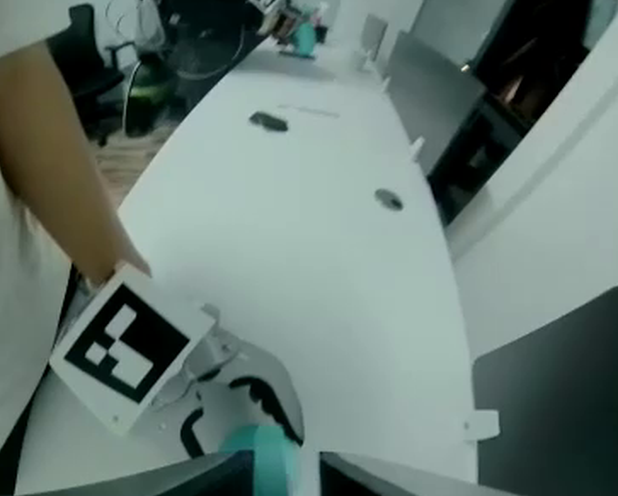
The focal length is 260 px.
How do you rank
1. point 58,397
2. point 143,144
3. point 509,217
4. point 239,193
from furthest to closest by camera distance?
point 143,144 → point 509,217 → point 239,193 → point 58,397

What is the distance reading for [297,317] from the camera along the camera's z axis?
31.9 centimetres

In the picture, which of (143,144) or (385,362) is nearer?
(385,362)

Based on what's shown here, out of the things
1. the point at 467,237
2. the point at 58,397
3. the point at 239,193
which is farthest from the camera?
the point at 467,237

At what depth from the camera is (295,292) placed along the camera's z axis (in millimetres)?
342

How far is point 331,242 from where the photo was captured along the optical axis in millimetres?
412

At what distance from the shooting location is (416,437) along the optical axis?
25.1 cm

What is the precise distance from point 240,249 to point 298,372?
19.1 centimetres

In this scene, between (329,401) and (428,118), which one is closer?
(329,401)

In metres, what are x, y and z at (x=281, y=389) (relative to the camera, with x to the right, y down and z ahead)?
(-0.021, 0.113, 0.184)

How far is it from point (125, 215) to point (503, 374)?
0.59 m

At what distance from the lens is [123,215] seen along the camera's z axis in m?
0.36

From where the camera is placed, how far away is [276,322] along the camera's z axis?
308 millimetres

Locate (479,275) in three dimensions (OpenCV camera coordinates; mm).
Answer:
(443, 51, 613)

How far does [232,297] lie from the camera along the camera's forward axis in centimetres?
31.6

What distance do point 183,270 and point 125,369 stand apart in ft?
0.74

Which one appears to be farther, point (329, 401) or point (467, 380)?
point (467, 380)

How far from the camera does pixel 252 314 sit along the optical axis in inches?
12.12

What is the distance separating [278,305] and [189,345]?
0.19 m

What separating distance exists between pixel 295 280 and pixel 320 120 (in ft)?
1.62

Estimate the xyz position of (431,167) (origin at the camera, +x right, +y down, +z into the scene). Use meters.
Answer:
(0.273, -0.188, 0.570)

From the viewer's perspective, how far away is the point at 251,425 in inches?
8.81

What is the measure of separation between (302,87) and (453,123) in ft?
1.63
